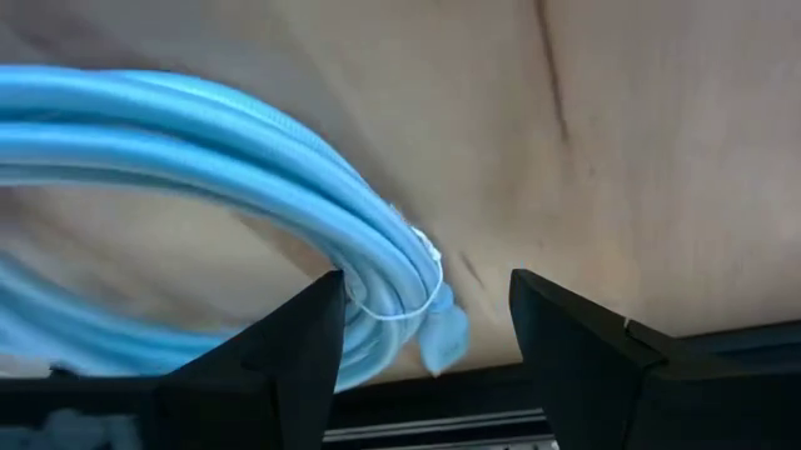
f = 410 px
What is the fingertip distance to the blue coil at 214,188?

Approximately 2.4 in.

